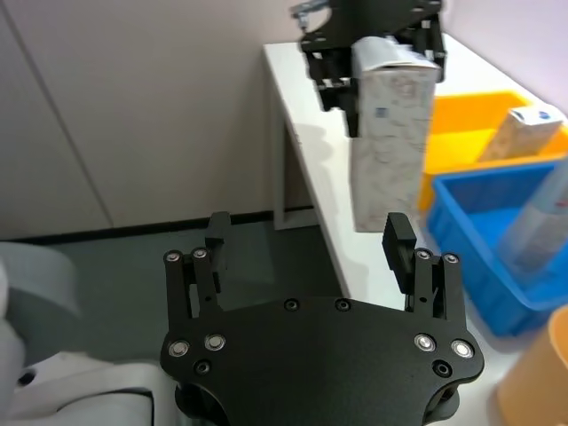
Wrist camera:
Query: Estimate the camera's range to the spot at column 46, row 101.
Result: I'd estimate 954 mm.
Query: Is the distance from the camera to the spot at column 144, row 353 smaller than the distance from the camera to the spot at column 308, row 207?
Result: yes
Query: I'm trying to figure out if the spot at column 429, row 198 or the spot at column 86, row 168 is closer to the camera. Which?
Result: That's the spot at column 429, row 198.
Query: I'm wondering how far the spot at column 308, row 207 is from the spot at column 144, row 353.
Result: 763 mm
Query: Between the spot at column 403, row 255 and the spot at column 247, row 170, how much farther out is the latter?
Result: Around 1053 mm deeper.
